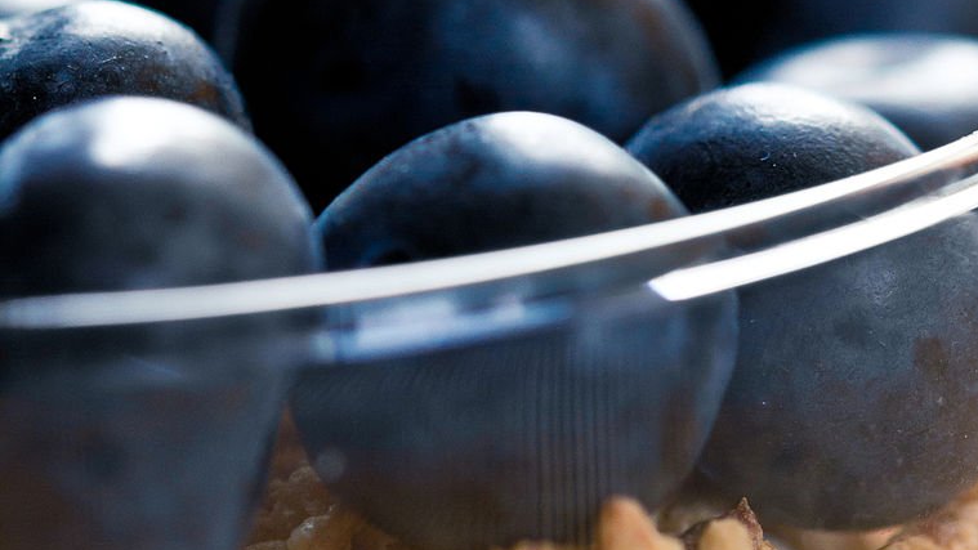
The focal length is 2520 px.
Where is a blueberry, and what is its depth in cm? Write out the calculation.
Position in the image: (853, 326)
Opposite edges: (742, 88), (932, 508)
Size in the image = sqrt((932 - 742)^2 + (508 - 88)^2) = 461 px
Real size: about 1.7 cm
Depth = focal length * real size / size in the image = 2520 * 1.7 / 461 = 9.3 cm
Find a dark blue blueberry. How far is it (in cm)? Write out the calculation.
Position in the image: (523, 374)
Opposite edges: (499, 544), (523, 112)
Size in the image = sqrt((523 - 499)^2 + (544 - 112)^2) = 433 px
Real size: about 1.4 cm
Depth = focal length * real size / size in the image = 2520 * 1.4 / 433 = 8.1 cm
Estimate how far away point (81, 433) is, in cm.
7.9
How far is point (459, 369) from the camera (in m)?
0.080
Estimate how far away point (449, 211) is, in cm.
8.7
